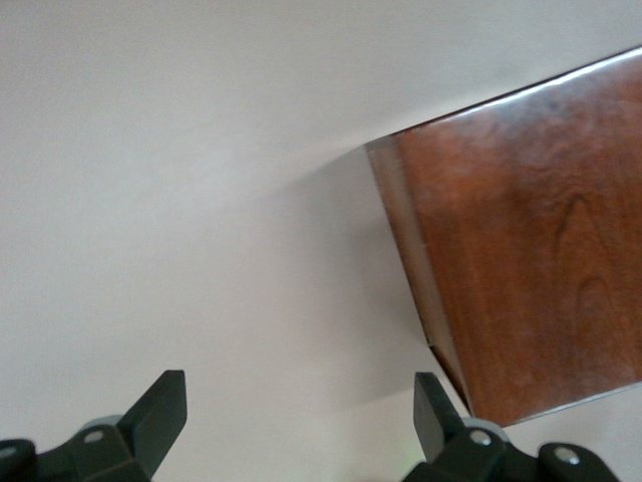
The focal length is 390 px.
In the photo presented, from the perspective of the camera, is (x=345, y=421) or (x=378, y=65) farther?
(x=345, y=421)

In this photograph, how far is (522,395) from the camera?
1.388ft

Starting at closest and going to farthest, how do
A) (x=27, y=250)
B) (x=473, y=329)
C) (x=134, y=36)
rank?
(x=473, y=329), (x=134, y=36), (x=27, y=250)

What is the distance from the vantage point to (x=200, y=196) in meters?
0.58

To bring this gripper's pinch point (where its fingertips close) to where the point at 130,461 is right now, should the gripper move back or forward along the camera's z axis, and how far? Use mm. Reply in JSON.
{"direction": "back", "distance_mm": 74}

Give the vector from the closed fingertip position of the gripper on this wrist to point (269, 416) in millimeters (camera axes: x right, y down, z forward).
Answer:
(-83, 230, 498)

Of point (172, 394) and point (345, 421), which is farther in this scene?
point (345, 421)

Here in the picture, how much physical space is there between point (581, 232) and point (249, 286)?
44.6 centimetres

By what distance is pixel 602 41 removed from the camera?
1.793 feet

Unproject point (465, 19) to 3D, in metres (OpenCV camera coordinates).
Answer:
(0.198, -0.314, 0.537)

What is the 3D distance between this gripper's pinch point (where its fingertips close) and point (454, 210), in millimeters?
273

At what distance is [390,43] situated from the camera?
54.3 cm

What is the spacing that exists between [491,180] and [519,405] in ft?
0.82

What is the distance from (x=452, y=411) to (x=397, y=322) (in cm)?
52.4

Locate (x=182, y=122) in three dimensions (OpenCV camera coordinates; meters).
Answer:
(-0.206, -0.178, 0.560)

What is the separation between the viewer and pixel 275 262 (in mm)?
606

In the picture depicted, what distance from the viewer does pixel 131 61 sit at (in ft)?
1.78

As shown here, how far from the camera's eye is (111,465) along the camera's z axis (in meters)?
0.09

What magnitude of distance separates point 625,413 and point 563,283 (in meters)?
0.47

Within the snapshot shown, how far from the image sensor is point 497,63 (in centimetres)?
55.0

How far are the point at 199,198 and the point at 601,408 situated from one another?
0.76 m

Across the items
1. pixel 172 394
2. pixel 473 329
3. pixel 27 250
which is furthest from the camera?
pixel 27 250

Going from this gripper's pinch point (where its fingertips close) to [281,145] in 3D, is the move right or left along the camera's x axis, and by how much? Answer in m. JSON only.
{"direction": "left", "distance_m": 0.052}

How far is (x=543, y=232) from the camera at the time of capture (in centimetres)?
38.5

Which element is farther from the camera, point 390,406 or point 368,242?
point 390,406

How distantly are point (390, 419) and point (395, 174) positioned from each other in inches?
18.03

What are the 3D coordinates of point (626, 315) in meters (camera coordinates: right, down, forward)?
(0.318, 0.074, 0.406)
